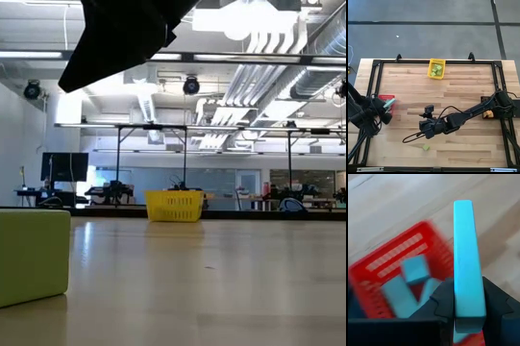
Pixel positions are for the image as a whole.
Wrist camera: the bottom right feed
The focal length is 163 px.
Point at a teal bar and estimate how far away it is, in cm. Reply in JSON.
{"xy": [465, 260], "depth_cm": 9.4}
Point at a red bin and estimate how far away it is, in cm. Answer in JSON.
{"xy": [397, 273], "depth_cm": 22.3}
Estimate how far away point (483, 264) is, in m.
0.243
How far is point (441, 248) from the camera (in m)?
0.200
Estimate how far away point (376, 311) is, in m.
0.186
